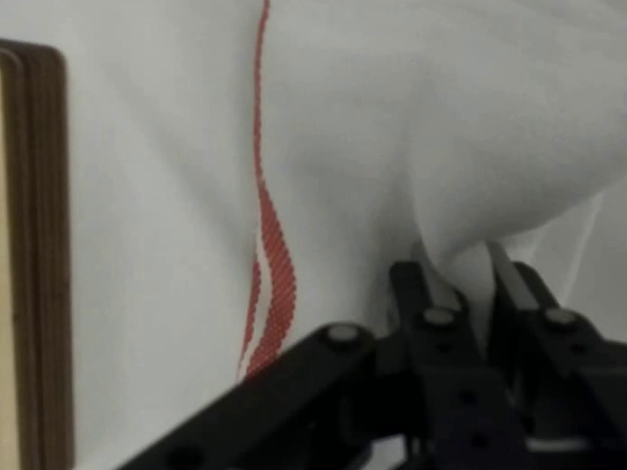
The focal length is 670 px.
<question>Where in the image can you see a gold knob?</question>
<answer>not in the image</answer>
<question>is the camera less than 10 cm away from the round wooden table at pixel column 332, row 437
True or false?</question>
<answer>not in this picture</answer>
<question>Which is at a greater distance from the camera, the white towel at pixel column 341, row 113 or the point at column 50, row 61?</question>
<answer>the point at column 50, row 61</answer>
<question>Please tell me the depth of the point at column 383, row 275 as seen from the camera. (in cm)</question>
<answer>16.8 cm</answer>
